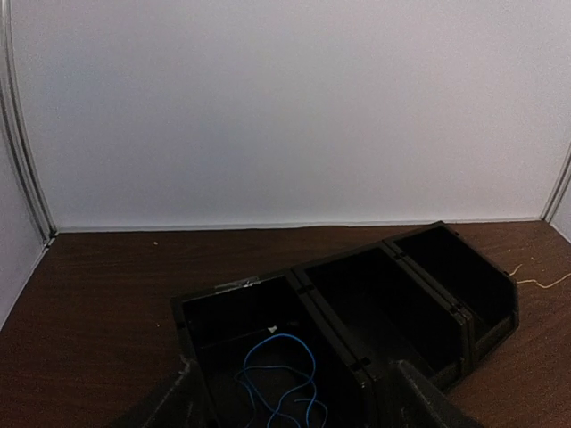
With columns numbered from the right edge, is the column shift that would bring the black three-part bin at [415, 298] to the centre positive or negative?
Positive
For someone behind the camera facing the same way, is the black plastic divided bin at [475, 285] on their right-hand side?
Yes
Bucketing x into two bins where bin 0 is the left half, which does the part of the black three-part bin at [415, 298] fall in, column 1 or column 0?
Column 1
